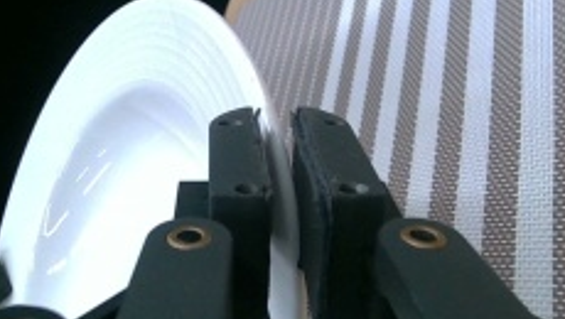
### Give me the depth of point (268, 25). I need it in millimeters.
It's about 390mm away.

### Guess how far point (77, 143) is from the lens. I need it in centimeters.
Its depth is about 21.6cm.

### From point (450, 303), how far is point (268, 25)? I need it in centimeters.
They're about 35.0cm apart.

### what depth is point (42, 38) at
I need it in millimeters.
About 1018mm.

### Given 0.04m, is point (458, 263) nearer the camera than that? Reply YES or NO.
NO

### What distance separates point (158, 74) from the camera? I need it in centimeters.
About 17.6cm from the camera.

